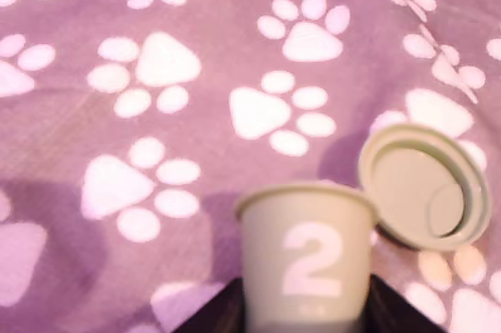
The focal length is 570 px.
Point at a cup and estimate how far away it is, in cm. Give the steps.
Location: (306, 230)
Opposite edges: (244, 283), (369, 283)
Size in pixels = 369 - 244 = 125 px
Real size ~ 2.6 cm
Depth = focal length * real size / size in pixels = 570 * 2.6 / 125 = 11.9 cm
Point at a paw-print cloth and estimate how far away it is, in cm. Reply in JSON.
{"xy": [120, 47], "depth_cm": 17.9}
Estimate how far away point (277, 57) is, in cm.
18.6
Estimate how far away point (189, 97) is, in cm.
17.1
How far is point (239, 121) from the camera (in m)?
0.168
